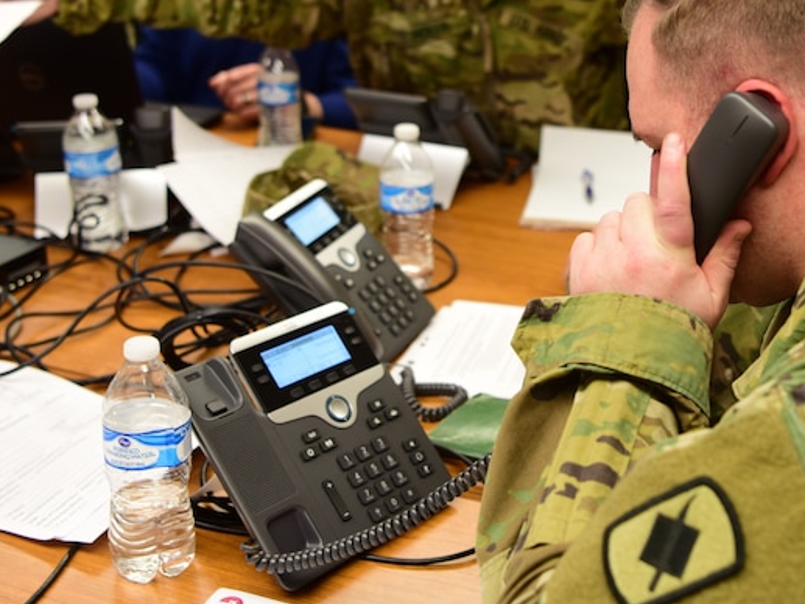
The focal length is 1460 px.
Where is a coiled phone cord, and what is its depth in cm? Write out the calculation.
Location: (368, 533)
Endpoints: (257, 570), (489, 463)
Apparent span = sqrt((489 - 257)^2 + (570 - 463)^2) = 255 px
Actual span: about 20.6 cm
Distance = focal length * actual span / apparent span = 1460 * 20.6 / 255 = 117.9 cm
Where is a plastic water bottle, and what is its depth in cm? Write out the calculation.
Location: (148, 466)
Endpoints: (142, 335), (153, 578)
Apparent span = sqrt((153 - 142)^2 + (578 - 335)^2) = 243 px
Actual span: about 19.4 cm
Distance = focal length * actual span / apparent span = 1460 * 19.4 / 243 = 116.6 cm
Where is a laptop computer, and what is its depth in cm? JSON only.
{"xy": [3, 95], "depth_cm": 191.8}
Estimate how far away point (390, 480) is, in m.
1.230
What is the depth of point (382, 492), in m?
1.219
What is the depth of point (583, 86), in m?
2.279
